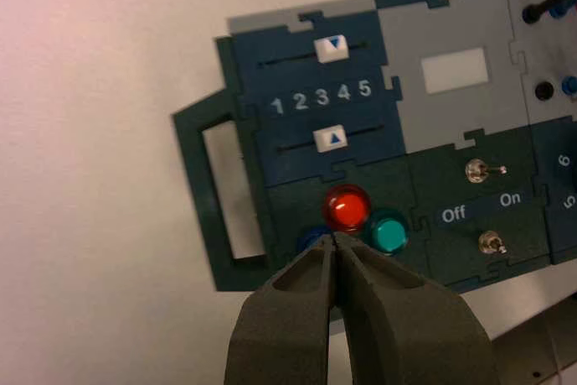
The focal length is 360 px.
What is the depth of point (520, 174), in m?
0.270
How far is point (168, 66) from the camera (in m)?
0.306
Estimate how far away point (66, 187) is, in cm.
29.9
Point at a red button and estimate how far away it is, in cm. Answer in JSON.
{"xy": [346, 207], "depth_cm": 23.9}
